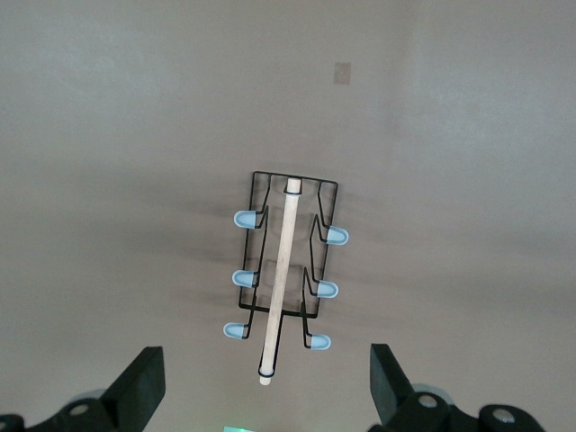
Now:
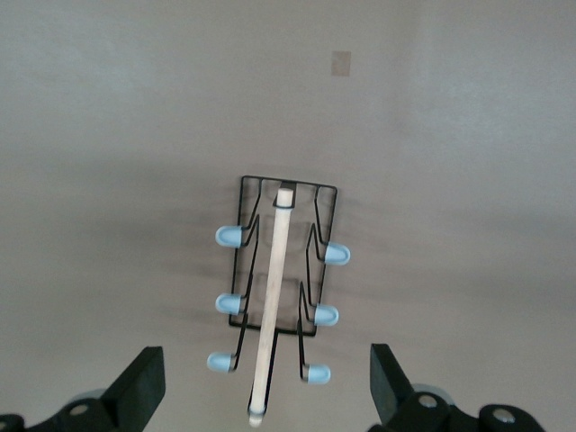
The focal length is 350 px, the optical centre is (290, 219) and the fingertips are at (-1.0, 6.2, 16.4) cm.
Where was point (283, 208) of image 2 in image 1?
[292, 194]
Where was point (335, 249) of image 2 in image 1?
[335, 232]
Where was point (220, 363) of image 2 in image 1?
[234, 331]
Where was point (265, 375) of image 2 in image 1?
[274, 341]
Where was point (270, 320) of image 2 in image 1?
[279, 291]
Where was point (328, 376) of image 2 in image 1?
[328, 344]
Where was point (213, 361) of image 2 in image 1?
[228, 329]
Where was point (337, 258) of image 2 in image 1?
[337, 239]
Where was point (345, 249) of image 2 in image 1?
[344, 232]
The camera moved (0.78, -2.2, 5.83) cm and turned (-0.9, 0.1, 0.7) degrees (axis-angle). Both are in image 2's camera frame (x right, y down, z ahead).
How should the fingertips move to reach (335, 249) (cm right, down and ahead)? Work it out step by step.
Match in image 1: (335, 232)
Lens distortion: small
Without the rotation = (335, 232) rotated by (0.9, -0.1, -0.7) degrees = (334, 226)
Shift in y = 226 - 249 = -23 px
Pixels from centre = 226 - 219 = 7 px
Depth = (focal length * move down - pixels from centre * move ahead) / shift = (350 * (-2.2) - 7 * 5.83) / (-23) = (-770 - 40.81) / (-23) = -810.81 / (-23) = 35.3 cm
Right of the camera = (x - centre x) * depth / focal length = (335 - 290) * 35.3 / 350 = 4.5 cm
Down from the camera = (y - centre y) * depth / focal length = (249 - 219) * 35.3 / 350 = 3.0 cm
Offset = (right, down, depth) - fingertips = (4.5, 3.0, 35.3) - (-1.0, 6.2, 16.4) = (5.5, -3.2, 18.9) cm
Is that point where the fingertips would close? no
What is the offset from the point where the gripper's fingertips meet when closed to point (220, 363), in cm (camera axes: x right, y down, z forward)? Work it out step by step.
Match in image 1: (234, 331)
Lens distortion: small
Without the rotation = (234, 331) rotated by (0.9, -0.1, -0.7) degrees = (235, 326)
Shift in y = 326 - 363 = -37 px
Pixels from centre = 326 - 219 = 107 px
Depth = (focal length * move down - pixels from centre * move ahead) / shift = (350 * (-2.2) - 107 * 5.83) / (-37) = (-770 - 623.81) / (-37) = -1393.81 / (-37) = 37.7 cm
Right of the camera = (x - centre x) * depth / focal length = (220 - 290) * 37.7 / 350 = -7.5 cm
Down from the camera = (y - centre y) * depth / focal length = (363 - 219) * 37.7 / 350 = 15.5 cm
Offset = (right, down, depth) - fingertips = (-7.5, 15.5, 37.7) - (-1.0, 6.2, 16.4) = (-6.5, 9.3, 21.3) cm
Is that point where the fingertips would close? no
